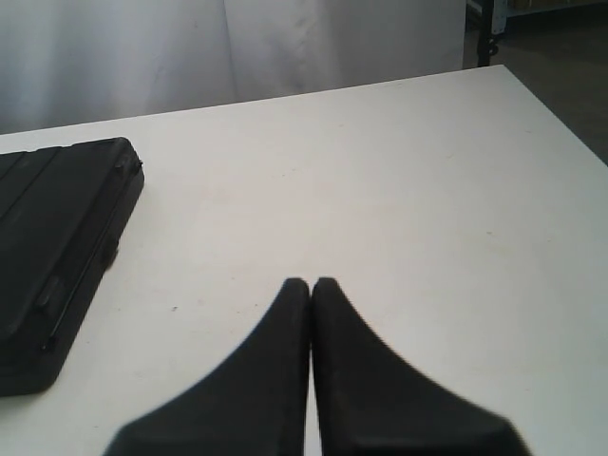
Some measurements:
Which of the spot at pixel (190, 73) or the spot at pixel (260, 141) is the shorter distance from the camera? Return JSON.
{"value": "spot at pixel (260, 141)"}
Tell me the distance from the viewpoint to the spot at pixel (417, 40). Give it in cm. Return JSON.
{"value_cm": 81.5}
How much distance separates the camera from the case in cm? Return JSON.
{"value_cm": 35.4}
